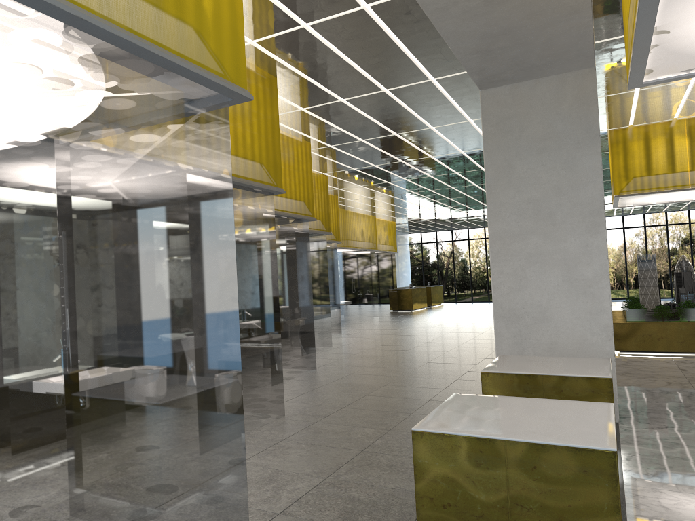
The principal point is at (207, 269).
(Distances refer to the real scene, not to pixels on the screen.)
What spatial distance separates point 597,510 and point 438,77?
339 inches

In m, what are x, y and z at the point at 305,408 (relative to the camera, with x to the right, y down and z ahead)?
(1.78, 2.52, 10.53)

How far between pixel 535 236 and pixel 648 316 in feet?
29.4

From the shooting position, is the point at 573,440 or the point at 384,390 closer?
the point at 573,440

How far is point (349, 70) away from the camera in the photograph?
32.7ft

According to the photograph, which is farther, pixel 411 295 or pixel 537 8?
pixel 411 295

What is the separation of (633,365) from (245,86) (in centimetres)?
1343

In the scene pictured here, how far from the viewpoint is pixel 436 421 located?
4586 millimetres

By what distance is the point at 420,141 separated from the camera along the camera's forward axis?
15.5 m

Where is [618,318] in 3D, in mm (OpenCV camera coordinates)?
(11839, 1415, 16656)

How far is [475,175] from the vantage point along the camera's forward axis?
21.2 metres

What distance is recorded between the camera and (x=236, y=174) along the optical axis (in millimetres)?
8869

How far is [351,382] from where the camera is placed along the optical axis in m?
12.9

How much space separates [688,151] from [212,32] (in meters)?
15.4

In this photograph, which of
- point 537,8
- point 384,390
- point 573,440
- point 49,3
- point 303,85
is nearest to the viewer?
point 49,3

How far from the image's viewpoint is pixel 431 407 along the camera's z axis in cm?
1015

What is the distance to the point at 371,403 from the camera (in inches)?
421

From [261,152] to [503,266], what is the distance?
4.38 meters

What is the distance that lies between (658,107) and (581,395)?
10543mm

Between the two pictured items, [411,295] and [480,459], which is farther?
[411,295]

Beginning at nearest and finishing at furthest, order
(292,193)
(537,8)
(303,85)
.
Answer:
(537,8), (303,85), (292,193)

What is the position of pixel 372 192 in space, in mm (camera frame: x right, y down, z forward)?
(6982, -3231, 24295)

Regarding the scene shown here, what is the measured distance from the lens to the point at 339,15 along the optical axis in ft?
25.9
